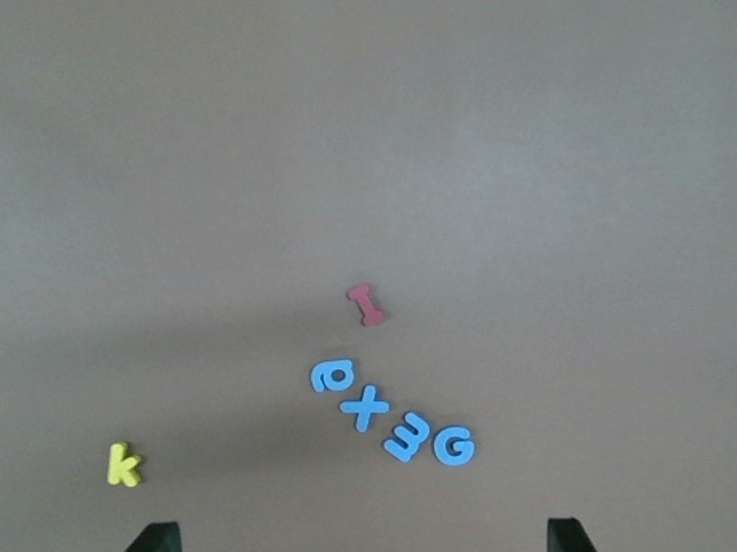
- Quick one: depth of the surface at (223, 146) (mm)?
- About 491 mm.
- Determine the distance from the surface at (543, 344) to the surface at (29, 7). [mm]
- About 474 mm.
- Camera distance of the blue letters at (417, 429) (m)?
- About 0.486 m.
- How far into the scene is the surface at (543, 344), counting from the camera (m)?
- About 0.483 m.
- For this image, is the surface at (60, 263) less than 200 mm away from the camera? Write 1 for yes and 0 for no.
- 0
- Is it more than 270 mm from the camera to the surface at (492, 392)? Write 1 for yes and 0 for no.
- 1
